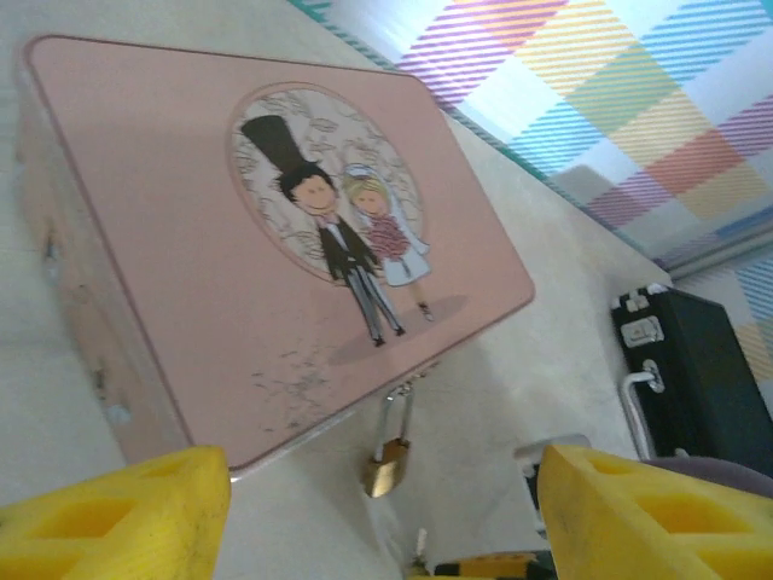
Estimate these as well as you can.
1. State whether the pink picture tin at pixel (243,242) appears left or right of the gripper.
My answer: left.
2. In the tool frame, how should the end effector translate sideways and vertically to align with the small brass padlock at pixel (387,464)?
You'd move 0.4 centimetres to the right and 13.1 centimetres down.
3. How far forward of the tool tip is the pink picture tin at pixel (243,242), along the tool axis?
11.3 centimetres in the pointing direction.
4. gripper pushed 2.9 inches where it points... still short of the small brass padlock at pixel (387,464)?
yes
